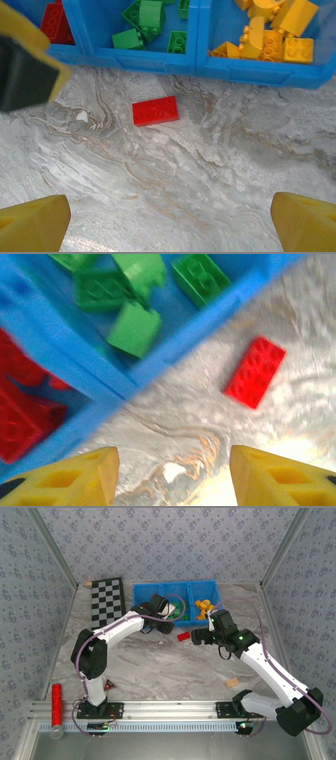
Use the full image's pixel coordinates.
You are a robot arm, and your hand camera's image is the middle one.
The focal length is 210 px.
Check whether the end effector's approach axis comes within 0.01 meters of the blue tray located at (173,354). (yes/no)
no
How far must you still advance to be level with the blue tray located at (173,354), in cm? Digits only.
7.7
